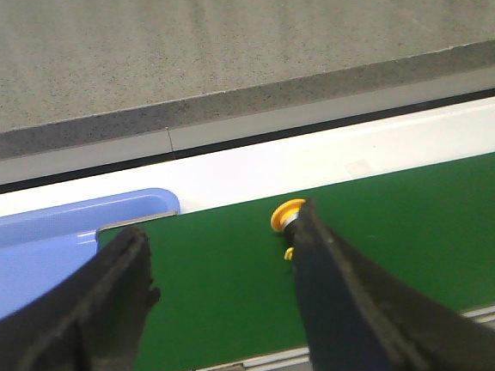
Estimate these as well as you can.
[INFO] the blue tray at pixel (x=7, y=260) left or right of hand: left
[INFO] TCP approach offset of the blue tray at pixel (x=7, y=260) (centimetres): 31
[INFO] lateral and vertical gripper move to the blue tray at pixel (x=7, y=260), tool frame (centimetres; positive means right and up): (-23, -20)
